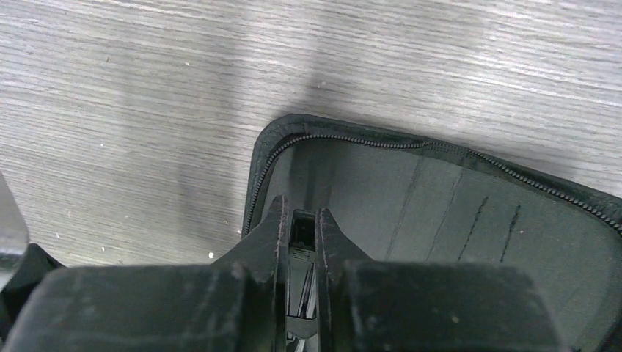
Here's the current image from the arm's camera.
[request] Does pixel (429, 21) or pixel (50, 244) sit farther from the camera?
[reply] Pixel (50, 244)
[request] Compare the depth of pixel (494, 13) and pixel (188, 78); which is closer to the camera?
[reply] Pixel (494, 13)
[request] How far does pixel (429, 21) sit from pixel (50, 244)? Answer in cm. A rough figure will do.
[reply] Roughly 28cm
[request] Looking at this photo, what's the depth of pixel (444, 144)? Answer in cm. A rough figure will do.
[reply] Roughly 16cm
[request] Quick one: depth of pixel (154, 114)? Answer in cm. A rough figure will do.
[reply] Roughly 18cm
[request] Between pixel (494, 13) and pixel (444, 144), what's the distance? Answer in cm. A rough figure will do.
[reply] Roughly 6cm
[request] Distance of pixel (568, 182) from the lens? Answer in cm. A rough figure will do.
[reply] Roughly 16cm
